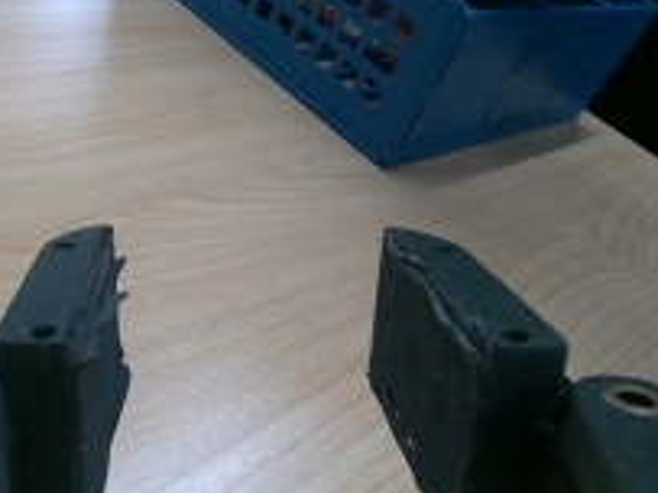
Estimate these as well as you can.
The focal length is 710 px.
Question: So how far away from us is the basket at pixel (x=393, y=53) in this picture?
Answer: 376 millimetres

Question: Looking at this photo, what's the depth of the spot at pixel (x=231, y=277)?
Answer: 272 millimetres

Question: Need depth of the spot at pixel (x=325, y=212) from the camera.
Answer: 334 millimetres

